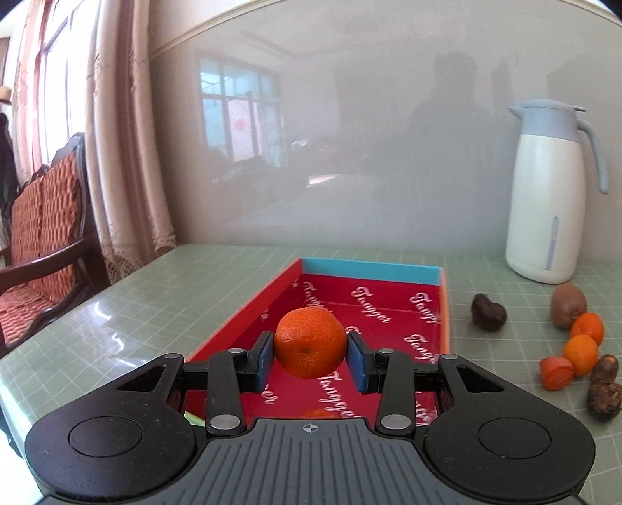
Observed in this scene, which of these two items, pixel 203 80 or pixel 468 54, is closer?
pixel 468 54

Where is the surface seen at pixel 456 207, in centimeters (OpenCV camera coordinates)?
(24.9, -10.4, 44.7)

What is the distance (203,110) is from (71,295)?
2.006 ft

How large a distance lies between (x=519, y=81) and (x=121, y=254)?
887 mm

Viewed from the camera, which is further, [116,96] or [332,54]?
[116,96]

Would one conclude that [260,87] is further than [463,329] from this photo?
Yes

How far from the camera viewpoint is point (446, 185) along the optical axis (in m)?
0.439

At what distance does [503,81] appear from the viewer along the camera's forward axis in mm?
327

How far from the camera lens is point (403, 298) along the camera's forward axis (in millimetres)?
311

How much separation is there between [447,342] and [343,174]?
0.392 metres

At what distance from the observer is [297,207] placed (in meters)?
0.556

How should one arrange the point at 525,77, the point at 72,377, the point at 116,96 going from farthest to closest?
1. the point at 116,96
2. the point at 525,77
3. the point at 72,377

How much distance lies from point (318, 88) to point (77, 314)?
1.858ft

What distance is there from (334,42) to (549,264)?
50.3 centimetres

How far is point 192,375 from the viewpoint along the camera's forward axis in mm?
88

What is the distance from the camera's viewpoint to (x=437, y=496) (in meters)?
0.037

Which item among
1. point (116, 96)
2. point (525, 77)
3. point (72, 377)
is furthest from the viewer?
point (116, 96)

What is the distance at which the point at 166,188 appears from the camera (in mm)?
661

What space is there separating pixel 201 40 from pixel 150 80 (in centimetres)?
15.5

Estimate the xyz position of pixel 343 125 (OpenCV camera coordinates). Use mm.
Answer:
(58, -251, 466)

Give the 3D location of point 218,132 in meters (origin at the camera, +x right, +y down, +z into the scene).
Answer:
(-0.199, -0.293, 0.556)

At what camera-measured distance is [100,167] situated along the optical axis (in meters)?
0.513

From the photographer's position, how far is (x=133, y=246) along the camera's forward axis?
23.85 inches
